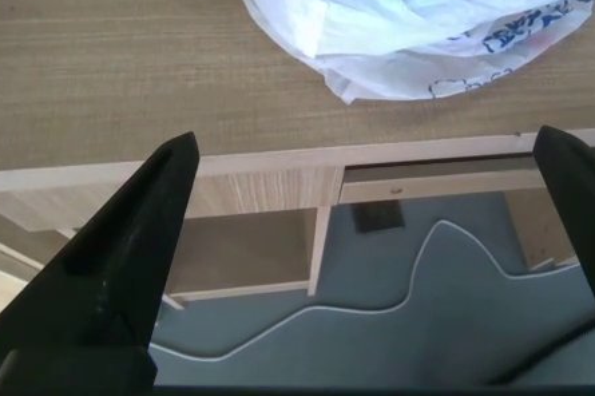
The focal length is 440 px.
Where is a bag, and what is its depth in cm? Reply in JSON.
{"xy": [396, 43], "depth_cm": 28.0}
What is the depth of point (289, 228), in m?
0.828
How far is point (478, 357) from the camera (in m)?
0.895
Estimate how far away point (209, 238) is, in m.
0.807
